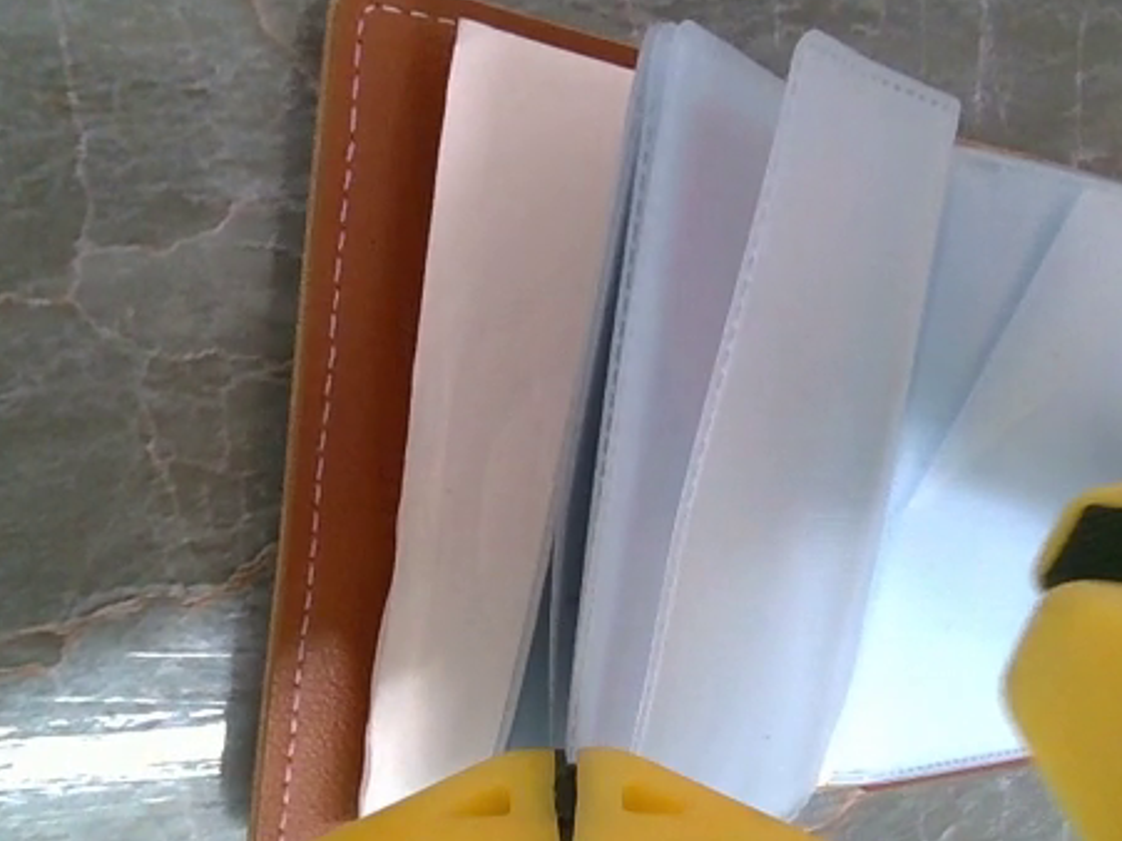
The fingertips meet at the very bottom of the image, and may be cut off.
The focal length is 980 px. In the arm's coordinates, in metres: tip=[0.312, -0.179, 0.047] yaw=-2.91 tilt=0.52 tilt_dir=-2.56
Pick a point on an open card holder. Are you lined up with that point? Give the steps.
Open card holder: at (324, 464)
Where the gripper would land: (457, 677)
Gap right in the picture ≈ -0.012 m
Gap up in the picture ≈ 0.027 m
Picture right, in the arm's axes = (cos(yaw), sin(yaw)) = (cos(-2.91), sin(-2.91)) = (-0.973, -0.230)
Picture up, in the arm's axes = (-sin(yaw), cos(yaw)) = (0.230, -0.973)
Move = gap right × picture right + gap up × picture up = -0.012 × (-0.973, -0.230) + 0.027 × (0.230, -0.973) = (0.018, -0.024) m
Goal = tip + move = (0.312, -0.179) + (0.018, -0.024) = (0.330, -0.203) m
Length of the move = √(0.018² + (-0.024)²) = 0.030 m
Lined up (within 0.02 m)? 0.030 ≥ 0.02, so no
